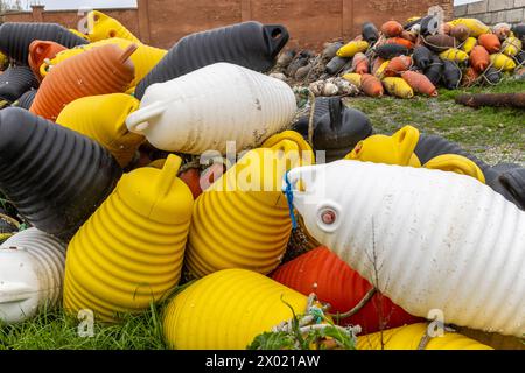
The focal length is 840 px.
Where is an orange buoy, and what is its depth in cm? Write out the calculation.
Location: (341, 290)
Edges: (287, 262), (412, 323)
Size in pixels = sqrt((412 - 287)**2 + (323 - 262)**2) = 139 px
Real size ~ 43.1 cm
Depth = focal length * real size / size in pixels = 840 * 43.1 / 139 = 260.5 cm
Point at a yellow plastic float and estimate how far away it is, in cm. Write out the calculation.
Location: (131, 245)
Edges: (75, 314), (180, 159)
Size in pixels = sqrt((180 - 75)**2 + (314 - 159)**2) = 187 px
Real size ~ 58.9 cm
Depth = focal length * real size / size in pixels = 840 * 58.9 / 187 = 264.6 cm
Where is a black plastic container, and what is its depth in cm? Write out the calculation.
Location: (221, 49)
Edges: (139, 82), (287, 34)
Size in pixels = sqrt((287 - 139)**2 + (82 - 34)**2) = 156 px
Real size ~ 61.5 cm
Depth = focal length * real size / size in pixels = 840 * 61.5 / 156 = 331.2 cm
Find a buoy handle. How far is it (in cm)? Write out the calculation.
Location: (168, 174)
Edges: (161, 195), (176, 155)
Size in pixels = sqrt((176 - 161)**2 + (195 - 155)**2) = 43 px
Real size ~ 13.3 cm
Depth = focal length * real size / size in pixels = 840 * 13.3 / 43 = 259.8 cm
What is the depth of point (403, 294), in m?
2.314
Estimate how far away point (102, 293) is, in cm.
262.9
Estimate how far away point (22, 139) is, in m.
2.635
